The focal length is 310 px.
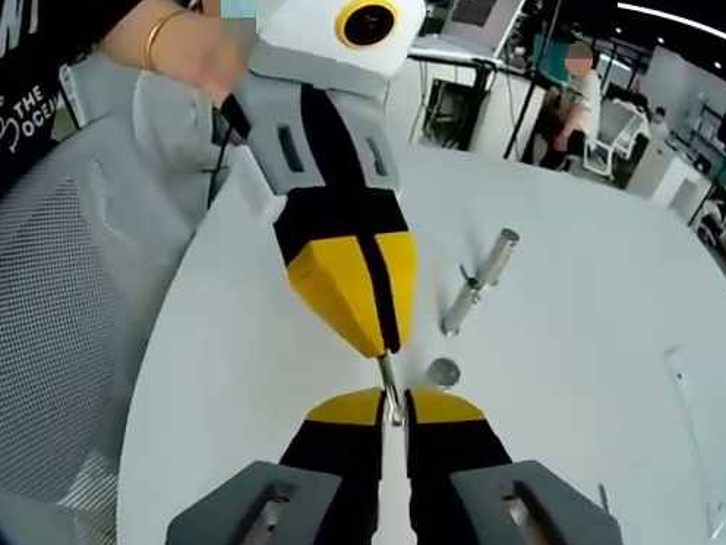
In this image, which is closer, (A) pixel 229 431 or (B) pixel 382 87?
(B) pixel 382 87

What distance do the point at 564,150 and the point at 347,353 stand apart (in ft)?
6.912

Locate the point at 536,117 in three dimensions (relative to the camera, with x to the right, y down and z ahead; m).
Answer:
(1.184, -1.046, 1.692)

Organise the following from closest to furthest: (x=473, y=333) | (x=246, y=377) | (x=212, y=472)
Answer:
1. (x=212, y=472)
2. (x=246, y=377)
3. (x=473, y=333)

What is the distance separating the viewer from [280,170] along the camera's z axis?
0.107 m

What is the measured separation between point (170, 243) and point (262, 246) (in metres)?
0.105

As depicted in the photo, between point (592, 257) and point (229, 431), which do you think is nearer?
point (229, 431)

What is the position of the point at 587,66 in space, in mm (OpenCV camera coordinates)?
(1371, -1242, 1204)

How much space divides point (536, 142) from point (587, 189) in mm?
1899

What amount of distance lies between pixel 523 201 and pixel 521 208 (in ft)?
0.083

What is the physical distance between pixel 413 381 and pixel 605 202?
583 millimetres

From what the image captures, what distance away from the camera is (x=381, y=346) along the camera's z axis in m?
0.110

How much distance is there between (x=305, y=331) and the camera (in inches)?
9.84

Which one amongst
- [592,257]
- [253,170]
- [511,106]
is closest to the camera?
[253,170]

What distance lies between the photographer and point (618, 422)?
0.641 ft

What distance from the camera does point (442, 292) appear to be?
0.293 m

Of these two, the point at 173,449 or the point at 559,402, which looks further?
the point at 559,402

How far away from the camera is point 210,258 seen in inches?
11.40

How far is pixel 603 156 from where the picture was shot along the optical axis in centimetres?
171.5

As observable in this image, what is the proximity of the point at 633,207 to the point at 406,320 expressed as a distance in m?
0.755

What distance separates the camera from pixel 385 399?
11.2 centimetres

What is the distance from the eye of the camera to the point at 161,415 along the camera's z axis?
0.590 ft

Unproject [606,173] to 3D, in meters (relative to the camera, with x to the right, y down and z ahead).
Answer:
(1.849, -0.722, 1.733)
